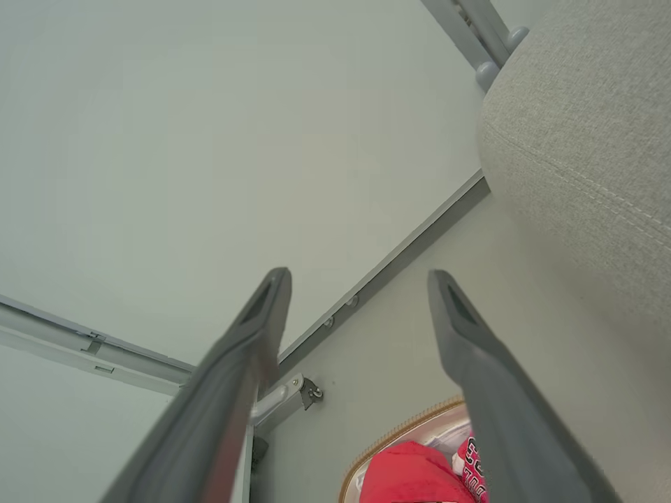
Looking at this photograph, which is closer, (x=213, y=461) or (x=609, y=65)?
(x=213, y=461)

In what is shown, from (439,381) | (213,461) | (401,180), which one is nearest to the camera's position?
(213,461)

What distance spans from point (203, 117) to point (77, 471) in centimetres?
68.6

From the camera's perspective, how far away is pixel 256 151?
0.652 metres

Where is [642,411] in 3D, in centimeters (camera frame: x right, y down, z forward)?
(37.5, 19.4, 38.0)

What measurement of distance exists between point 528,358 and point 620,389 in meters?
0.128

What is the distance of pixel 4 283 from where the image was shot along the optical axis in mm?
741

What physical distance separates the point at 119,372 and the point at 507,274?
2.881ft

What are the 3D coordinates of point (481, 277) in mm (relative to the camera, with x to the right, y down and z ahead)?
(291, 51, 675)

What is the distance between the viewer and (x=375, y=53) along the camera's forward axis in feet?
1.905

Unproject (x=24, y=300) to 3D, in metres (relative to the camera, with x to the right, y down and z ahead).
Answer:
(-0.707, 0.110, 0.774)

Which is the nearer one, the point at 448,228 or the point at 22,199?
the point at 22,199

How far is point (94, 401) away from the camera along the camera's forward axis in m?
0.710

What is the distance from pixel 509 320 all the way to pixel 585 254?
38.1 centimetres

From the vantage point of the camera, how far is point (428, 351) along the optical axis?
68.3 cm

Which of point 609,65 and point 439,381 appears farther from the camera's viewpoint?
point 439,381

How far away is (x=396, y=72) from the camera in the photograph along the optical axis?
0.599 meters

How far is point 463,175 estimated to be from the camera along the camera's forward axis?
2.364 feet

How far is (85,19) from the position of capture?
50.8cm

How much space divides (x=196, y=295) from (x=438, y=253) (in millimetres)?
586

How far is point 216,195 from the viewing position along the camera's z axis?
0.691 m

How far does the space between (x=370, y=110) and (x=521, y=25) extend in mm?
277

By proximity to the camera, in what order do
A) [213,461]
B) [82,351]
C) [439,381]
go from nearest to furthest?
[213,461]
[439,381]
[82,351]
